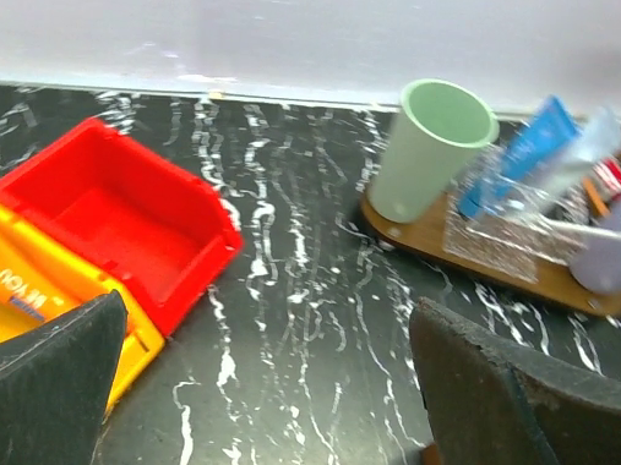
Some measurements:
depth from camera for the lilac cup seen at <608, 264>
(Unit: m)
Approx. 0.492 m.
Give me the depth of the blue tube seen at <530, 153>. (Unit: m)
Approx. 0.464 m.
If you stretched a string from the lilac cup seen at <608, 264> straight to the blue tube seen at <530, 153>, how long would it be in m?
Approx. 0.140 m.
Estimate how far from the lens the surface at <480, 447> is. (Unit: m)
Approx. 0.100 m.
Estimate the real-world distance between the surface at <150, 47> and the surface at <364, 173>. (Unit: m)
Approx. 0.302 m.
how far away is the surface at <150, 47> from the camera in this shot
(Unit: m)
Approx. 0.573 m.
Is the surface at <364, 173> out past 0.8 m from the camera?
No.
